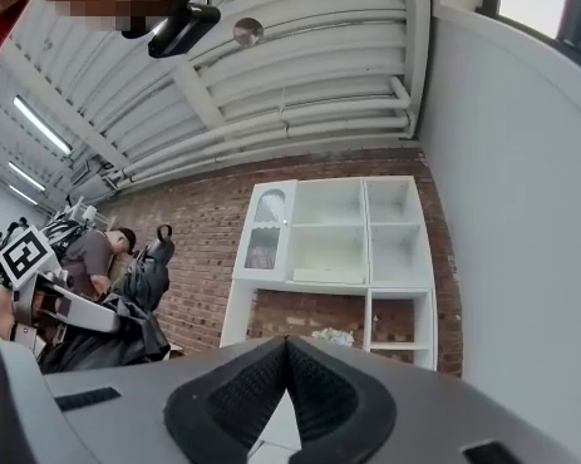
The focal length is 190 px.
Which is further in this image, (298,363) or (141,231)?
(141,231)

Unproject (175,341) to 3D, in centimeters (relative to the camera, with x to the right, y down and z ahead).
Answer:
(-92.3, 87.0, 123.3)

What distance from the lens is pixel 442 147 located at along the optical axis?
1.111 m

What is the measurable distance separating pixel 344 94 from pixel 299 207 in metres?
1.240

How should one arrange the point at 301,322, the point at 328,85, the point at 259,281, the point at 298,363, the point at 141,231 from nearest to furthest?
the point at 298,363, the point at 259,281, the point at 301,322, the point at 328,85, the point at 141,231

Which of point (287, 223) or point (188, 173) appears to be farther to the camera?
point (188, 173)

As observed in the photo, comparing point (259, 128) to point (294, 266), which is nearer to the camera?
point (294, 266)

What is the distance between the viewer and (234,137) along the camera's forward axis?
1748 millimetres

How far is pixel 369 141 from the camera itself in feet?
5.209

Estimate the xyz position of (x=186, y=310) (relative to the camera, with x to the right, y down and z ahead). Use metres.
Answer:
(-0.841, 0.628, 1.340)

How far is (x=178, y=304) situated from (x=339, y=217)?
145.1cm

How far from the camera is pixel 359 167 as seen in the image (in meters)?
1.544

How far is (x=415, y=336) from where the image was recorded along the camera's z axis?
779 mm

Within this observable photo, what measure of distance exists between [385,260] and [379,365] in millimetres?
1135

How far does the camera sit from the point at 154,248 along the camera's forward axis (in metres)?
0.256

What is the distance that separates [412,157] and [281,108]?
1189mm

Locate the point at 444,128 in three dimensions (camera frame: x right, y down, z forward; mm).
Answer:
(1074, -734, 1031)

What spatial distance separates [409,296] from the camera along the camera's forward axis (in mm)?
832

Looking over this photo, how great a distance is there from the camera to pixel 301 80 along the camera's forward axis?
147.6 cm

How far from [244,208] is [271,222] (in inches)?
26.09

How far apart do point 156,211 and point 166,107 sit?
49.97 inches

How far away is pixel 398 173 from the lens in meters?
1.416

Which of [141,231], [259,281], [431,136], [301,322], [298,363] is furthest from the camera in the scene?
[141,231]
